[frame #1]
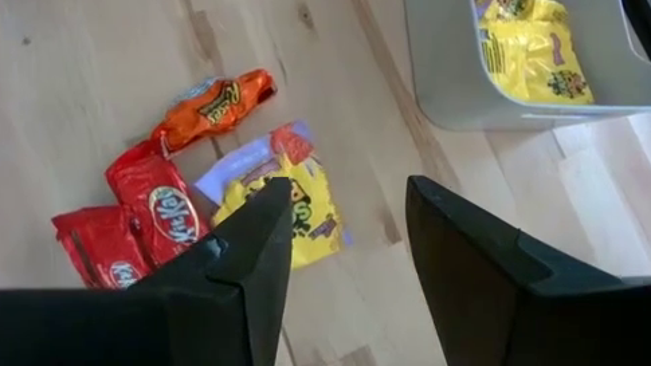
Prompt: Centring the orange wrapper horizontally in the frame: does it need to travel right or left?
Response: Right

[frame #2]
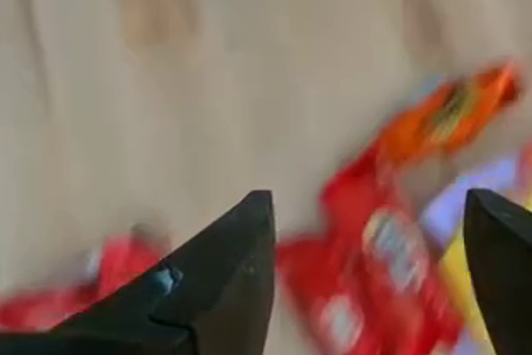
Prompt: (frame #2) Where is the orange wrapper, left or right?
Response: Right

